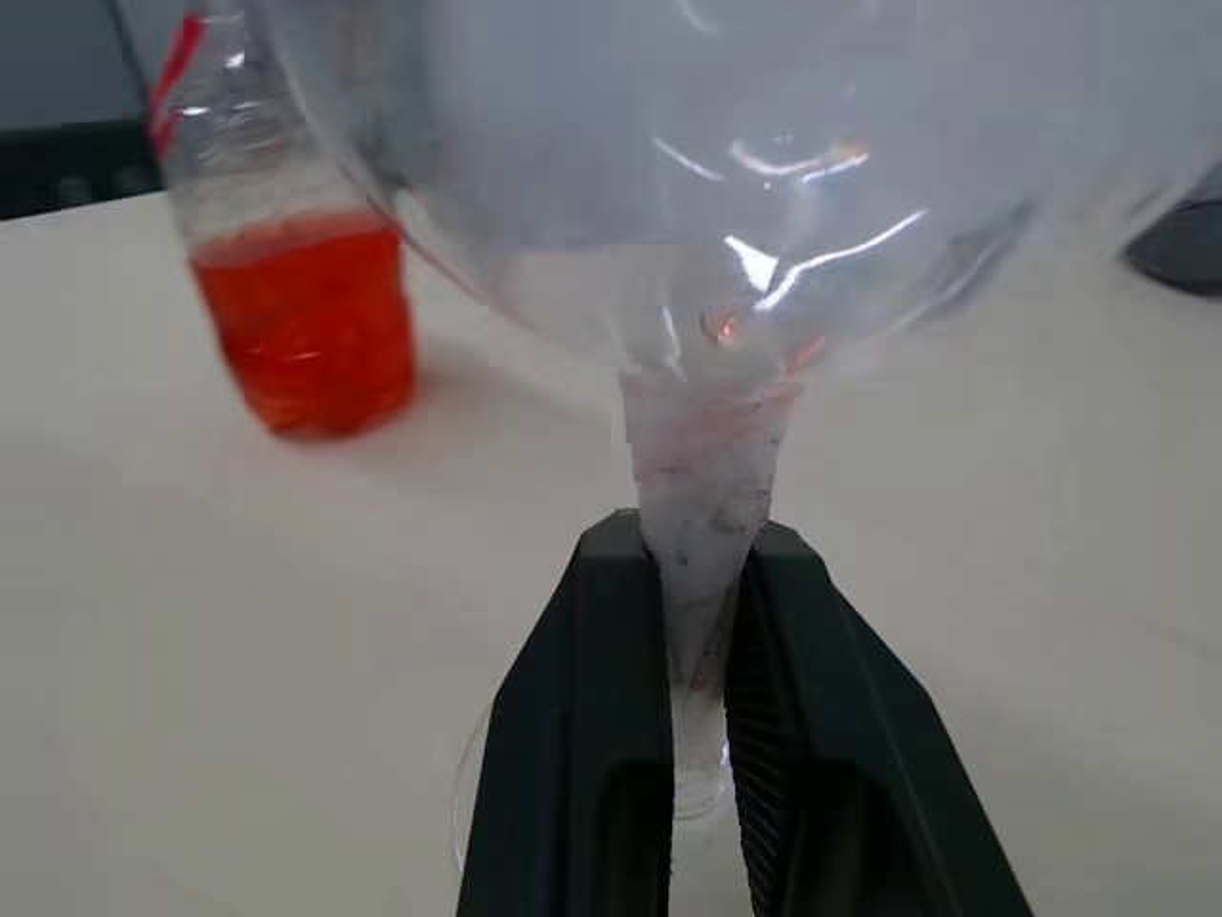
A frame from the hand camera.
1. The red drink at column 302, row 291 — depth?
approximately 245 millimetres
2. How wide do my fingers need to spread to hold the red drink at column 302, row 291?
approximately 65 millimetres
